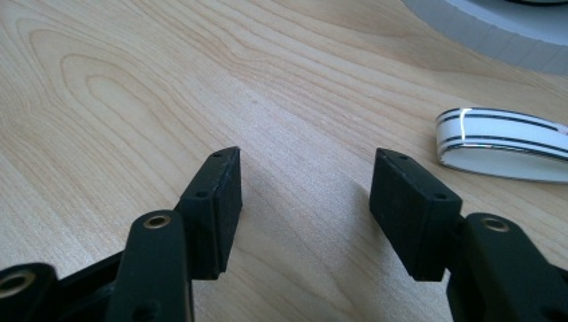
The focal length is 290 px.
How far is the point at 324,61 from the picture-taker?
0.472ft

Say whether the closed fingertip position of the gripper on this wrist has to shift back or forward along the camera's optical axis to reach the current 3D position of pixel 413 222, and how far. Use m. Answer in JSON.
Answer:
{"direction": "back", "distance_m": 0.040}

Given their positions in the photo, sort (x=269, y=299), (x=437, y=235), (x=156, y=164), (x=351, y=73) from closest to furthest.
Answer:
(x=437, y=235) → (x=269, y=299) → (x=156, y=164) → (x=351, y=73)

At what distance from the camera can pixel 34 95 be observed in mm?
135

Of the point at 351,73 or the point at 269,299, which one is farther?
the point at 351,73

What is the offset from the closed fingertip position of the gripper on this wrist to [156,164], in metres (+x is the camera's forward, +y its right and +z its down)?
(0.005, -0.060, -0.005)

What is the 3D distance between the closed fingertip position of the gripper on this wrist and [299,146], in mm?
15

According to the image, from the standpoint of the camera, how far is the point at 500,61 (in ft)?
0.47

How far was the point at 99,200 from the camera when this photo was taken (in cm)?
11.0

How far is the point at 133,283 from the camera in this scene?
0.163ft

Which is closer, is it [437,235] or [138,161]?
[437,235]

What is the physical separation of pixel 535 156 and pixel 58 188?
0.17 meters

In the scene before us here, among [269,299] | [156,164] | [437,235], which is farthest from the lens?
[156,164]

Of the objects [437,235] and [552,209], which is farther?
[552,209]

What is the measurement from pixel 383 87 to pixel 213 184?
3.89 inches

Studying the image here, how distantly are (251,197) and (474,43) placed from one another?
0.14 m

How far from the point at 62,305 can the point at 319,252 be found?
0.233 ft

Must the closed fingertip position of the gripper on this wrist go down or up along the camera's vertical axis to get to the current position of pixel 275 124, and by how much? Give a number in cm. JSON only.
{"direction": "up", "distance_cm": 2.2}

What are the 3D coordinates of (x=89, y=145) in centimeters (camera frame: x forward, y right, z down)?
(12.1, -8.2, -0.6)

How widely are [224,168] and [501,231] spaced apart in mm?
67

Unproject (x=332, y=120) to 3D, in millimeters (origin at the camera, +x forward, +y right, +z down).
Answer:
(127, 21, -18)

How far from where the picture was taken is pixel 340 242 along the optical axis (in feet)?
0.34

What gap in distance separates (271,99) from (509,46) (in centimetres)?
11.7

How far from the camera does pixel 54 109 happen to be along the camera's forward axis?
131 mm

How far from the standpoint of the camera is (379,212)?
100 millimetres

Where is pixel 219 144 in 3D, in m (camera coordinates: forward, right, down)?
(0.121, -0.027, -0.007)

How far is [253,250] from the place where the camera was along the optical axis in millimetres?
101
